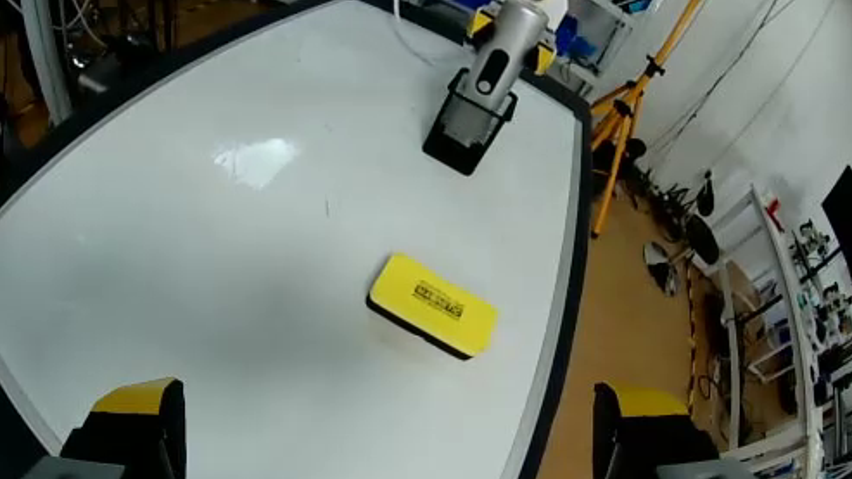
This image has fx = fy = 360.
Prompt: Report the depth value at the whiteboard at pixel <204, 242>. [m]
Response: About 0.299 meters.

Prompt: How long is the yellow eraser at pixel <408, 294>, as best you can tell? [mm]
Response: About 110 millimeters.

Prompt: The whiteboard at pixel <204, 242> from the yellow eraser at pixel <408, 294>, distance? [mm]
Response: About 188 millimeters.

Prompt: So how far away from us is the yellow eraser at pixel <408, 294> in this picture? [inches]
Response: About 11.9 inches.

